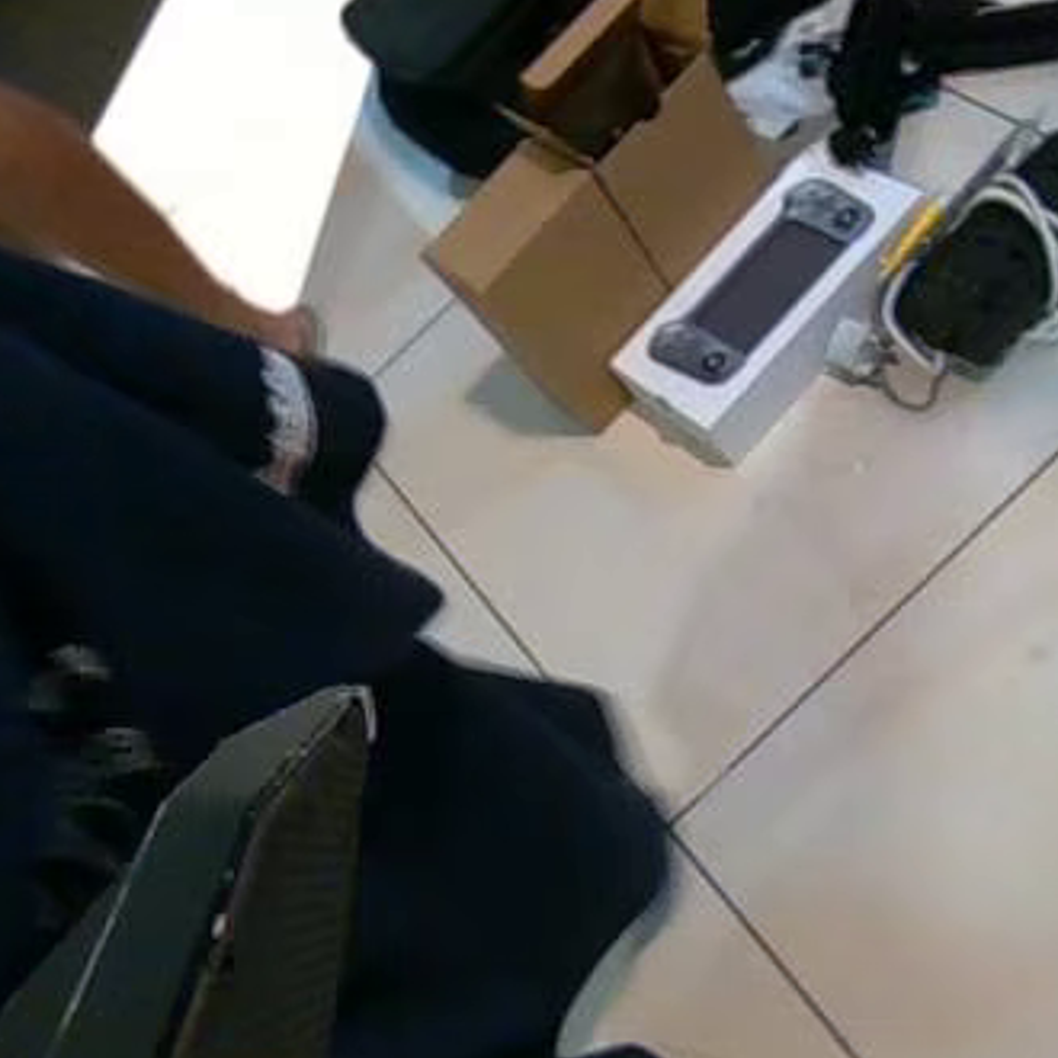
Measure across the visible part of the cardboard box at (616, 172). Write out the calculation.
Actual size ≈ 26.6 cm
Endpoints: (504, 349), (707, 30)
Size in pixels = √((707 − 504)² + (349 − 30)²) = 378 px
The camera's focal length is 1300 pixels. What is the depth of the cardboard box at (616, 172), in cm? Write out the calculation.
Depth = focal length × actual size ÷ size in pixels = 1300 × 26.6 ÷ 378 = 91.5 cm
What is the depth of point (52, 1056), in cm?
7.0
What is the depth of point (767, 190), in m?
0.998
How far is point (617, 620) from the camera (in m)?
0.944
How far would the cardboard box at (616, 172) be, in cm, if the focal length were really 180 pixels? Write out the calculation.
Depth = focal length × actual size ÷ size in pixels = 180 × 26.6 ÷ 378 = 12.7 cm
